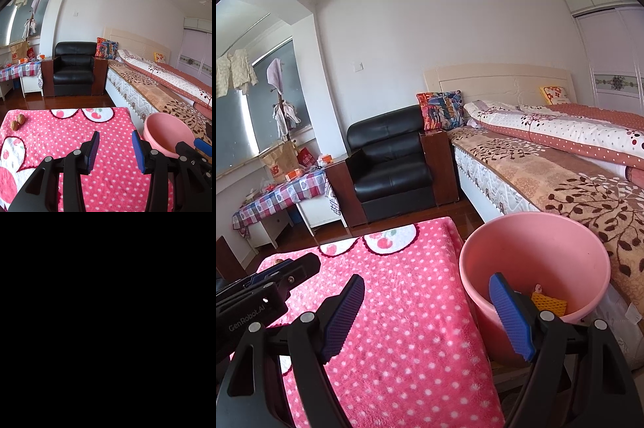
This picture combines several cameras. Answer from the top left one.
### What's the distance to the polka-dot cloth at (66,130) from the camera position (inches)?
roughly 11.4 in

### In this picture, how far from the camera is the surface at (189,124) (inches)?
roughly 14.2 in

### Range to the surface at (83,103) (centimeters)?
roughly 131.4 cm

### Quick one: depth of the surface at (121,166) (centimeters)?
roughly 21.5 cm

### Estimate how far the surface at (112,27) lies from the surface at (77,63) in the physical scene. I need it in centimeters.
roughly 99.6 cm

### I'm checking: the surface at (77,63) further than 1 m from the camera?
yes

